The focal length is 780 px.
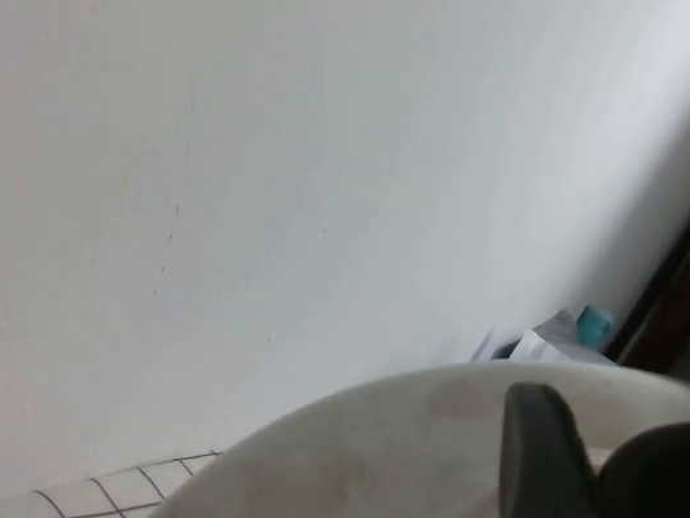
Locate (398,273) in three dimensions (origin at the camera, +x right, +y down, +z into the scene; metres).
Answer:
(0.052, 0.015, 0.760)

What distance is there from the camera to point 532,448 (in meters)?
0.091

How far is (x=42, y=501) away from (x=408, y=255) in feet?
1.267

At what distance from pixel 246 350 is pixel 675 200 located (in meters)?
1.337

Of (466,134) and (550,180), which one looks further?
(550,180)

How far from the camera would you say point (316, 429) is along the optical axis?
0.514 feet

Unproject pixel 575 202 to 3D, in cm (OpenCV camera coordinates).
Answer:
(32.6, -8.0, 110.1)

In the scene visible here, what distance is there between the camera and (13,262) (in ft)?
1.288

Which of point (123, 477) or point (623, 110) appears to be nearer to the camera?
point (123, 477)

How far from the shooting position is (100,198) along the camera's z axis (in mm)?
410

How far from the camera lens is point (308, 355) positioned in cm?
71.4

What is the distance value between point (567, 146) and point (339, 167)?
1.505ft

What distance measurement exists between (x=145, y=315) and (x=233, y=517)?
0.366m

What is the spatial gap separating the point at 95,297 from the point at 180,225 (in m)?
0.063

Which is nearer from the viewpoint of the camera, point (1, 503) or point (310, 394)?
point (1, 503)

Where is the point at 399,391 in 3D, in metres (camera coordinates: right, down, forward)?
(0.011, 0.028, 0.163)

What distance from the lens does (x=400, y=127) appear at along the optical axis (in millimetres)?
599

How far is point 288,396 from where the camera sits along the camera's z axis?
733 mm

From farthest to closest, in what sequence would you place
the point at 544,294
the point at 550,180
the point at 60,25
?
the point at 544,294, the point at 550,180, the point at 60,25

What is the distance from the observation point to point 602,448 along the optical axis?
146 millimetres

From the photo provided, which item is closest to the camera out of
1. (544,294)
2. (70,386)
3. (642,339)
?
(70,386)

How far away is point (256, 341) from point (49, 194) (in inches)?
10.53

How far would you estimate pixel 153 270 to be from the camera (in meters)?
0.474
